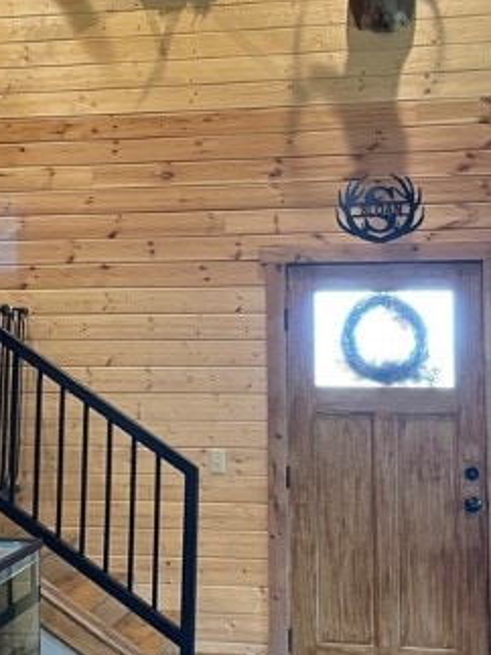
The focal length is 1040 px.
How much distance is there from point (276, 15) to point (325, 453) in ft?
7.00

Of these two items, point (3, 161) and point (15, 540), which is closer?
point (15, 540)

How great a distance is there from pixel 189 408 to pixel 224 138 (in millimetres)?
1325

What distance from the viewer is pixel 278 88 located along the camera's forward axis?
16.6ft

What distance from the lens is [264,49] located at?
508 centimetres

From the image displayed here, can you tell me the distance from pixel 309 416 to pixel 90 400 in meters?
1.33

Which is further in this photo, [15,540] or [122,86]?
[122,86]

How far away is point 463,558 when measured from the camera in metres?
4.93

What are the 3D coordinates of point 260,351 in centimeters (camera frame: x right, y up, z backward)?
(7, -11, -503)

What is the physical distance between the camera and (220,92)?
5.09 meters

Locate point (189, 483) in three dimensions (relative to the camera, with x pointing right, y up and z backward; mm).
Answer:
(-224, -614, -4137)

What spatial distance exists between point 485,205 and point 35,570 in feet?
8.76

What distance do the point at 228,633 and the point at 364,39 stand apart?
9.49ft

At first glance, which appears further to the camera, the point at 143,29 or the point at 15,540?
the point at 143,29

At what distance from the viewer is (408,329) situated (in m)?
5.00

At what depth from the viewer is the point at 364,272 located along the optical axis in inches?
198

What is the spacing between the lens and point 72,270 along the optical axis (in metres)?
5.14

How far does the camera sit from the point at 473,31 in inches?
196

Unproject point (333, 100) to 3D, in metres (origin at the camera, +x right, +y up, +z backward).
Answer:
(0.42, 1.10, -5.03)

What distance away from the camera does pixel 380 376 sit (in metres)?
5.01

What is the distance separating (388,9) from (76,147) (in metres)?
1.65
